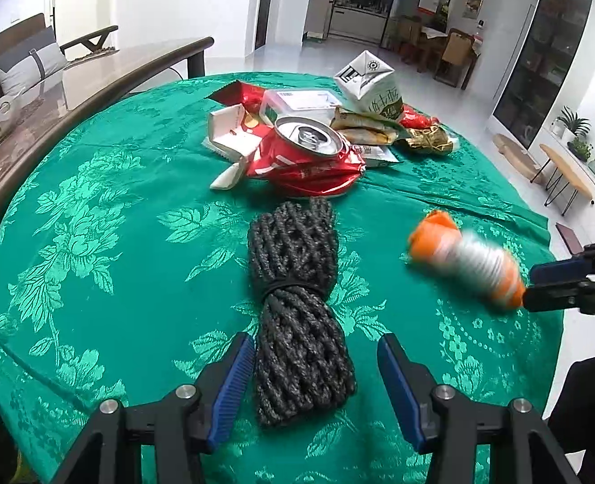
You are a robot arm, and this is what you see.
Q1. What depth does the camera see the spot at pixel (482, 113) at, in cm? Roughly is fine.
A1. 236

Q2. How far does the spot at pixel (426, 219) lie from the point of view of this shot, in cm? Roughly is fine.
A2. 19

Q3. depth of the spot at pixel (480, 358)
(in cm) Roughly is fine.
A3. 14

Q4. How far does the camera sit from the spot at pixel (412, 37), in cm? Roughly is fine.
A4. 307

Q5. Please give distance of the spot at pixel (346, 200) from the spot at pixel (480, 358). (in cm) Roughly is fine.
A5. 16

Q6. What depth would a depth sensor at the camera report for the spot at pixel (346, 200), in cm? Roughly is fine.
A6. 22

